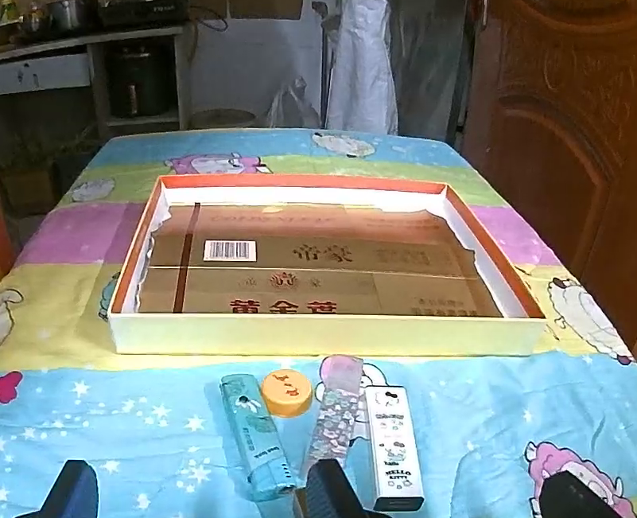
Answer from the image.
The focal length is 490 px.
camera range to pixel (x=456, y=103) - 137.3 cm.
camera range to the yellow cap located at (x=286, y=391) - 27.0 cm.
proximity winner the bright cartoon cloth located at (x=67, y=424) vs pixel (x=315, y=101) - The bright cartoon cloth located at (x=67, y=424).
measured depth of the white Hello Kitty box located at (x=394, y=446) - 24.4 cm.
which nearer the glittery case located at (x=332, y=415) or the shallow cardboard-lined box located at (x=321, y=334) - The glittery case.
the teal lighter located at (x=251, y=438) depth - 24.0 cm.
distant one of pixel (x=122, y=7), pixel (x=514, y=469) - Pixel (x=122, y=7).
